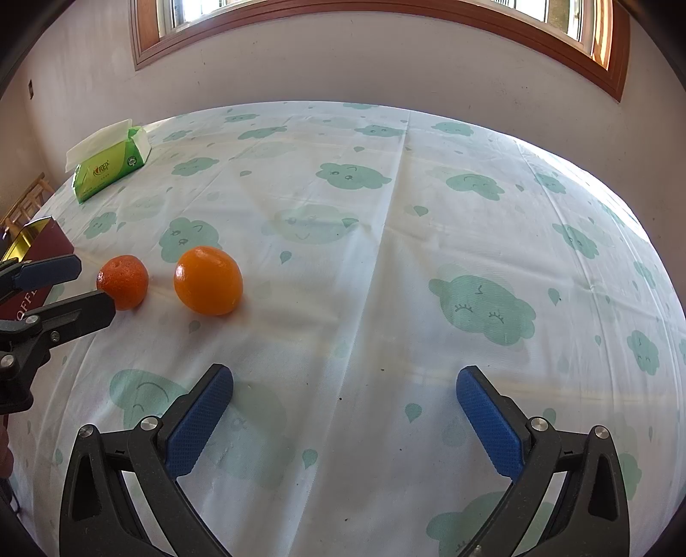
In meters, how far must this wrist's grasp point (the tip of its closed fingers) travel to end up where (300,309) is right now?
0.036

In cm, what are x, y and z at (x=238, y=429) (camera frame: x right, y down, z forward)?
(-4.7, 6.1, 9.7)

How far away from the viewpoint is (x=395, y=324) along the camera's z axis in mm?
130

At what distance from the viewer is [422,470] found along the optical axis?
0.288 feet

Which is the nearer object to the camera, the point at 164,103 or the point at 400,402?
the point at 400,402

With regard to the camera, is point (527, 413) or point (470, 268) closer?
point (527, 413)

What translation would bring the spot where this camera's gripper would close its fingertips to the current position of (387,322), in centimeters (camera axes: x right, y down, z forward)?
(2.0, -2.1, 0.1)

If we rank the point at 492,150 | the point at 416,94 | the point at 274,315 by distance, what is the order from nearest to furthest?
the point at 274,315
the point at 492,150
the point at 416,94

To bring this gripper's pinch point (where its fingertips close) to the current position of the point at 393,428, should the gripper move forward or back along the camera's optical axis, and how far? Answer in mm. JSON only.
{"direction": "back", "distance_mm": 30}

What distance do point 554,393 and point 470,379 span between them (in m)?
0.066

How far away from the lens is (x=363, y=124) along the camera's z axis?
1.004ft

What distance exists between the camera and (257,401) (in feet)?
0.347

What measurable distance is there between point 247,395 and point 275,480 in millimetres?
41

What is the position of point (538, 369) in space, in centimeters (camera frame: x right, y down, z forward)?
(10.7, 4.4, 11.2)

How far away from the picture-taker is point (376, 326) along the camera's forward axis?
12.9 cm

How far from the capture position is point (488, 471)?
0.276 feet

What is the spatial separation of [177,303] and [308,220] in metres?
0.103

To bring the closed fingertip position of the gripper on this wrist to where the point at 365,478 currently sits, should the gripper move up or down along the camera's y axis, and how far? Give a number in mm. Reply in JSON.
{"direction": "down", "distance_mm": 39}

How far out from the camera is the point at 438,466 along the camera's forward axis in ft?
0.290

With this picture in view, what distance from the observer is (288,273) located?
149 mm

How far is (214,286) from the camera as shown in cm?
11.5

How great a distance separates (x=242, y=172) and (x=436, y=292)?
20.7 cm

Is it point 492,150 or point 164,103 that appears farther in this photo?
point 164,103

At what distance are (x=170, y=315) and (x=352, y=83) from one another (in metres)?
0.662

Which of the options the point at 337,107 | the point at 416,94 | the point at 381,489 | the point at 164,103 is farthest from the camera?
the point at 164,103

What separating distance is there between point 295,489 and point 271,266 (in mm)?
120

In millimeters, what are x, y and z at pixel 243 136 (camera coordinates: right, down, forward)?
(-135, -207, 291)
